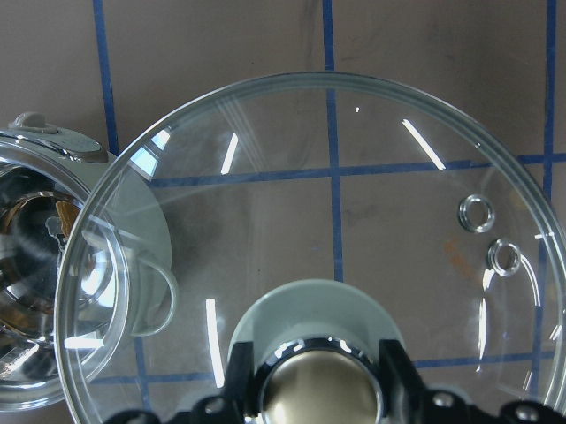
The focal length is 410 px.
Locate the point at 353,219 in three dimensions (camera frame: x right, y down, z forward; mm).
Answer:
(74, 12, 463)

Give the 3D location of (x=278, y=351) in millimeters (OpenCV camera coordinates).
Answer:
(-3, 49, 140)

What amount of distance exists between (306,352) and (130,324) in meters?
0.28

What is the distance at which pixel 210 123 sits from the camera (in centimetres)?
20.5

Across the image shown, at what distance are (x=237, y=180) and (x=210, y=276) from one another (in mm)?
105

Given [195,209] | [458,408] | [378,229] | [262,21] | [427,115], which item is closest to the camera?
[458,408]

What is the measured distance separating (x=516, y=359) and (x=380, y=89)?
1.438 feet

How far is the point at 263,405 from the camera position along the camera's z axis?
5.29 inches

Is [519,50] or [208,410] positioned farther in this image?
[519,50]

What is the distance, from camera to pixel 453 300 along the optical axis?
0.48 meters

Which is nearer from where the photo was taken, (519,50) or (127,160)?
(127,160)

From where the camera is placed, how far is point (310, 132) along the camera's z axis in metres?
0.42

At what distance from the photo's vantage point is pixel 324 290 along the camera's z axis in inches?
6.42

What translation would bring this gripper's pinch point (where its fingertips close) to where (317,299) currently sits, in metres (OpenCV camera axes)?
(0.001, -0.025, 0.002)

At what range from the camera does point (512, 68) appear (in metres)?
0.43

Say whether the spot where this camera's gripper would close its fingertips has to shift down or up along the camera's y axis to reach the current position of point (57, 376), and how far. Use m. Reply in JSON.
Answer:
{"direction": "down", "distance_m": 0.097}

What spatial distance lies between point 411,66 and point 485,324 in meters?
0.31

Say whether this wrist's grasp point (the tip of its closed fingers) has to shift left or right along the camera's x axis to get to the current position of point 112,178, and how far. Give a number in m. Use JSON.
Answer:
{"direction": "left", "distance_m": 0.093}

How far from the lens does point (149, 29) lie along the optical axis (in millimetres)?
432

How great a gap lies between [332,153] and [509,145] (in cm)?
19.5

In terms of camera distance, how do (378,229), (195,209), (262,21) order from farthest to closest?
(378,229), (262,21), (195,209)

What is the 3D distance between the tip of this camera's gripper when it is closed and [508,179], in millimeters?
117

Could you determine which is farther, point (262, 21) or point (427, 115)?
point (262, 21)

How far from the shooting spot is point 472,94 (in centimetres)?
43.9

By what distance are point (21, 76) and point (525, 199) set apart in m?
0.49

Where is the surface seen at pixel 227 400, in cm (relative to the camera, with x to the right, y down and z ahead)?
(-1.7, 5.3, 11.3)

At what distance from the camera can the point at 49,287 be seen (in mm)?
428
